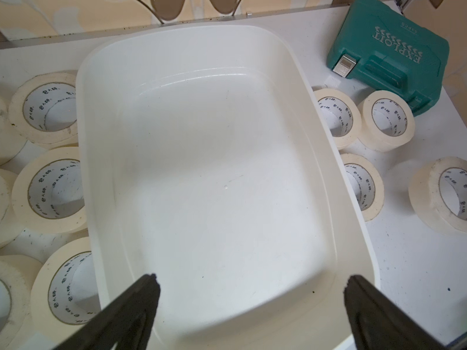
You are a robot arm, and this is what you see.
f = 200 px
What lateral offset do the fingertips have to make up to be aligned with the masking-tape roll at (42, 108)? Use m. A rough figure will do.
left 0.34
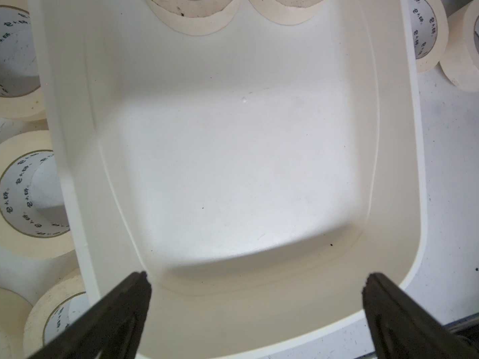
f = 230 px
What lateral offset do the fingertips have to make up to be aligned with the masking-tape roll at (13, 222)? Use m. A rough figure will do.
left 0.23
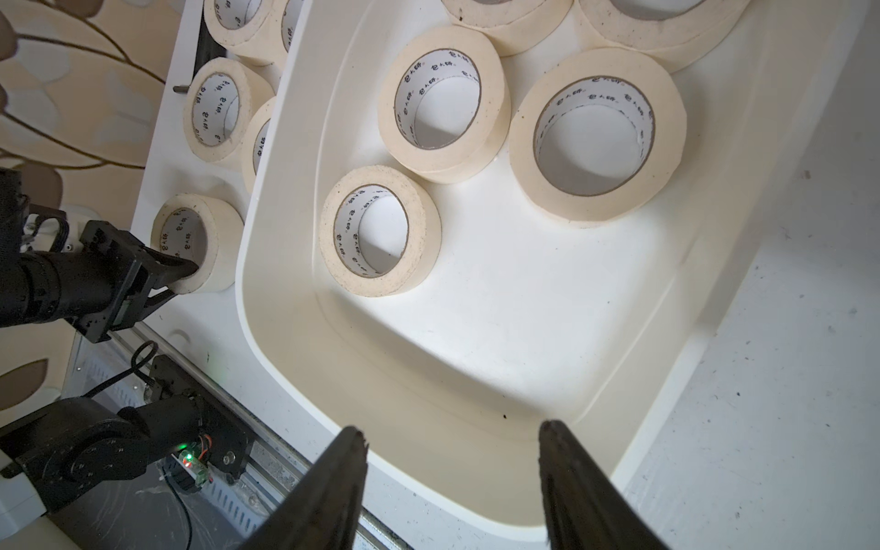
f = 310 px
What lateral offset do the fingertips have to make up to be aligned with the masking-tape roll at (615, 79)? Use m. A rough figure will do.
right 0.12
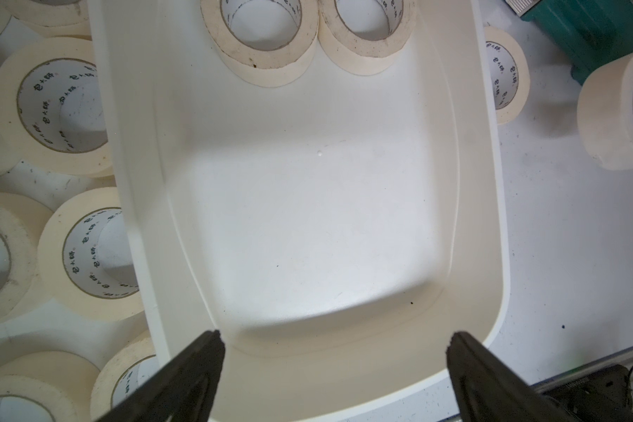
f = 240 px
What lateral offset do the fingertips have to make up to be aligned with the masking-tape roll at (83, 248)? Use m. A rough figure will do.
left 0.25
